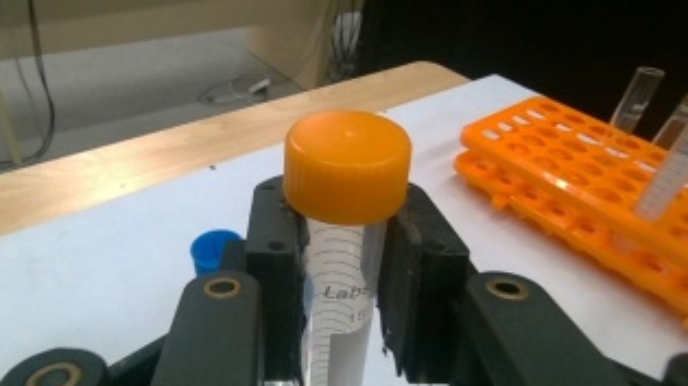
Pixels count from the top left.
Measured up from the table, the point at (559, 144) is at 4.8cm.
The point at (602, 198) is 4.8cm above the table.
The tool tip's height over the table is 15.2cm.
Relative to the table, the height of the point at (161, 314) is 0.0cm.
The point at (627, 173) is 4.6cm above the table.
